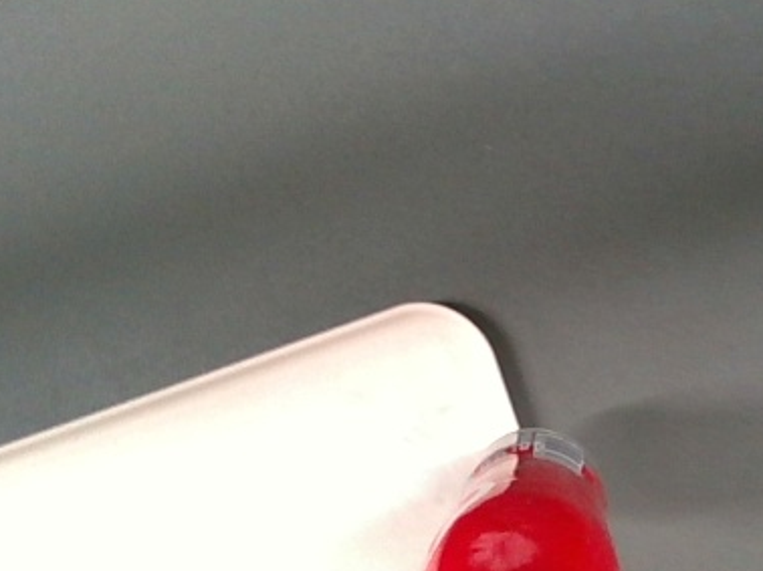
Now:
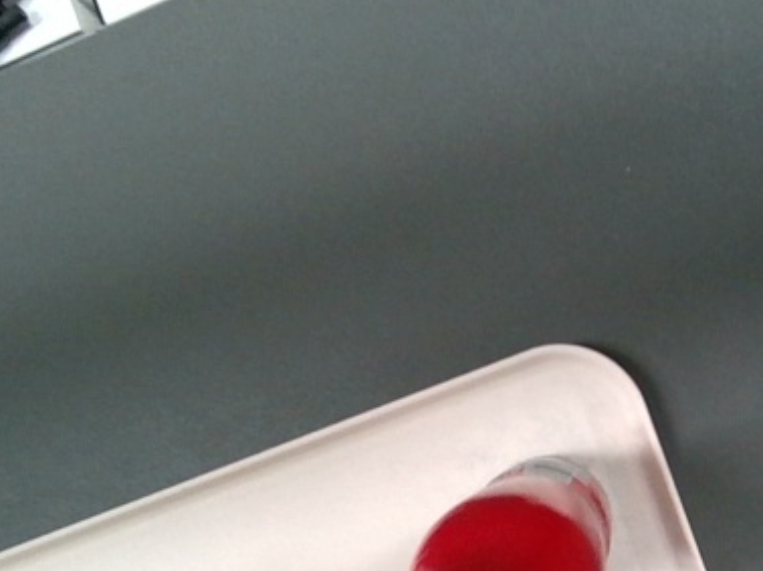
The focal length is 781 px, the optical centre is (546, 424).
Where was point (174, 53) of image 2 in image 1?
[82, 19]
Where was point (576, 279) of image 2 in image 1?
[441, 244]
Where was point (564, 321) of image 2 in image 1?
[430, 281]
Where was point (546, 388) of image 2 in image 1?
[414, 339]
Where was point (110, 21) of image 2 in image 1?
out of view
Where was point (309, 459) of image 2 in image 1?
[212, 393]
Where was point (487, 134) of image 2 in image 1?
[365, 109]
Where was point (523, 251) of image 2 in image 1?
[396, 217]
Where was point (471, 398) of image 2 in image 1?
[350, 345]
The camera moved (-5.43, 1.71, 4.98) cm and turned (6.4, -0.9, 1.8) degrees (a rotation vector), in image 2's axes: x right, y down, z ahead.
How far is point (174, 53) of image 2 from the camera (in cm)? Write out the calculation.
Same point in image 1: (82, 19)
Lens distortion: small
Without the rotation = (82, 19) rotated by (-6.4, 0.9, -1.8) degrees = (110, 140)
Shift in y = 140 − 53 = 87 px
Pixels from centre = 140 − 424 = -284 px
Depth = (focal length × move down − pixels from centre × move ahead) / shift = (781 × 1.71 − (-284) × 4.98) / 87 = (1335.51 − (-1414.32)) / 87 = 2749.83 / 87 = 31.6 cm
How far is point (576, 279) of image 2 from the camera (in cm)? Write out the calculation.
Same point in image 1: (441, 244)
Lens distortion: small
Without the rotation = (441, 244) rotated by (-6.4, 0.9, -1.8) degrees = (451, 337)
Shift in x = 451 − 576 = -125 px
Pixels from centre = 451 − 546 = -95 px
Depth = (focal length × move right − pixels from centre × move ahead) / shift = (781 × (-5.43) − (-95) × 4.98) / (-125) = (-4240.83 − (-473.1)) / (-125) = -3767.73 / (-125) = 30.1 cm
